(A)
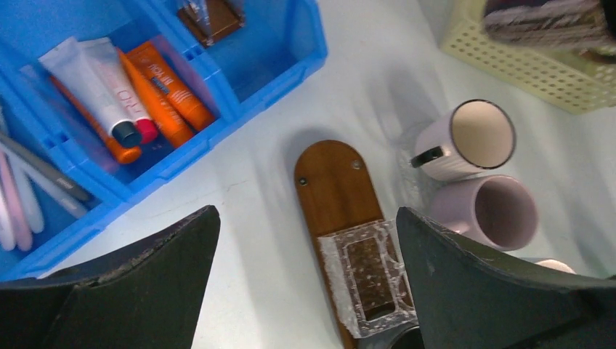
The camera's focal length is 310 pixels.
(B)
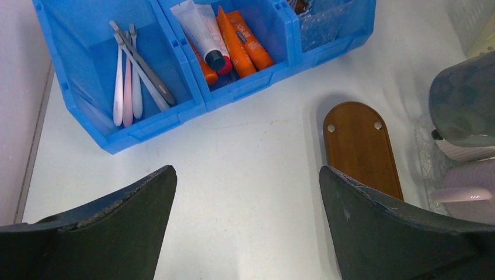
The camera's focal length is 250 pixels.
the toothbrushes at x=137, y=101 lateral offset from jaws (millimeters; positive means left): 180
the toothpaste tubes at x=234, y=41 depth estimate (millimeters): 424
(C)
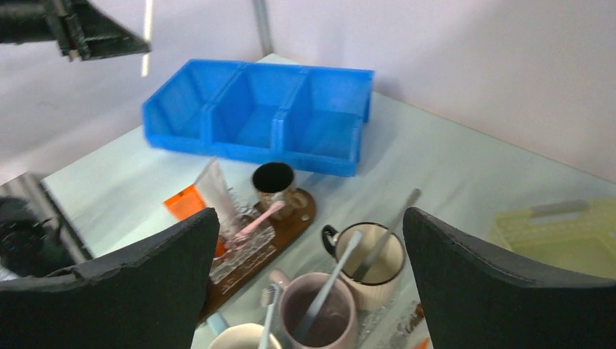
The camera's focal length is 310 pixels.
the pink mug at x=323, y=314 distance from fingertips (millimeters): 321
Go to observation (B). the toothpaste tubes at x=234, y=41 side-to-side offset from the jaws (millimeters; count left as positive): 23
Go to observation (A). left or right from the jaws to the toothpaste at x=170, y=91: left
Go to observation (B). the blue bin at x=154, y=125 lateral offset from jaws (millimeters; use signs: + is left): 131
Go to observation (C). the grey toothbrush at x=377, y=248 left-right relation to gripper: right
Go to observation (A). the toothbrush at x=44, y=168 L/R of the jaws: left
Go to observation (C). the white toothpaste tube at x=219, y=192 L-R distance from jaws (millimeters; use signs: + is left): 121
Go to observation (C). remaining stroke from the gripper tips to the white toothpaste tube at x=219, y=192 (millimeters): 164
